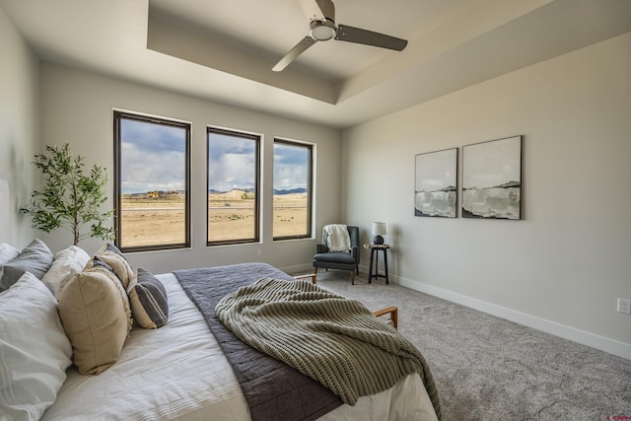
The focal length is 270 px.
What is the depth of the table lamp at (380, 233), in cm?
420.7
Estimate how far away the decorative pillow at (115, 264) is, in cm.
175.0
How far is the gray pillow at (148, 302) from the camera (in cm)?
151.2
